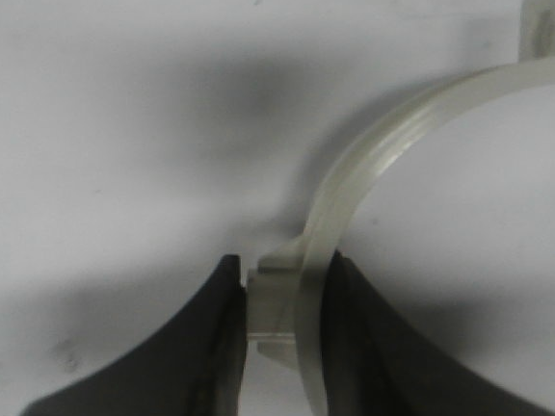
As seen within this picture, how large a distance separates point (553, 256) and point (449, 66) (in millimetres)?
72

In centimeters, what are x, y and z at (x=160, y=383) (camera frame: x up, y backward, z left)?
(-2.4, -6.7, 1.6)

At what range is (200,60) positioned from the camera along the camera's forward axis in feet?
0.444

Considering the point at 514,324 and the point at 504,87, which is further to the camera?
the point at 514,324

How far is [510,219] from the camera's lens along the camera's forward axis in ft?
0.501

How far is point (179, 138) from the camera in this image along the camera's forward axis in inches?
5.44

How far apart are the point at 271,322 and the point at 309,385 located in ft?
0.070

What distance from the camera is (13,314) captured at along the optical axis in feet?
0.463

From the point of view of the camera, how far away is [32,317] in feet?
0.465

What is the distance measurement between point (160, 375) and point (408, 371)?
0.036 m

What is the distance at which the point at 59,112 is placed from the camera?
0.134 m

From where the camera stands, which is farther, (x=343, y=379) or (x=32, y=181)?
(x=32, y=181)

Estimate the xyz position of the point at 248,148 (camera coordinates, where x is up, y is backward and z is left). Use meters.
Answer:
(0.018, -0.140, 0.009)

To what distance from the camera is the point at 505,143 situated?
0.148 m

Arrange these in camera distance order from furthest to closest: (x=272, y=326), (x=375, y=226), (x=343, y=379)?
1. (x=375, y=226)
2. (x=272, y=326)
3. (x=343, y=379)

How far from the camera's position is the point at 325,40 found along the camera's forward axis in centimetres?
13.8

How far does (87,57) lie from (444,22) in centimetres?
10.5

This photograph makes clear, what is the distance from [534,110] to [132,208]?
0.419 ft

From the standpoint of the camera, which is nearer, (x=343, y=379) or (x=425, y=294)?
(x=343, y=379)

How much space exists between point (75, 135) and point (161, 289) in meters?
0.051

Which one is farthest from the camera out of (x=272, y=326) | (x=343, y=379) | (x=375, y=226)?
(x=375, y=226)

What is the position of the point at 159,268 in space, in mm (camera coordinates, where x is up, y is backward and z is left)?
(-18, -143, 35)

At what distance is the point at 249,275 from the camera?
0.402ft
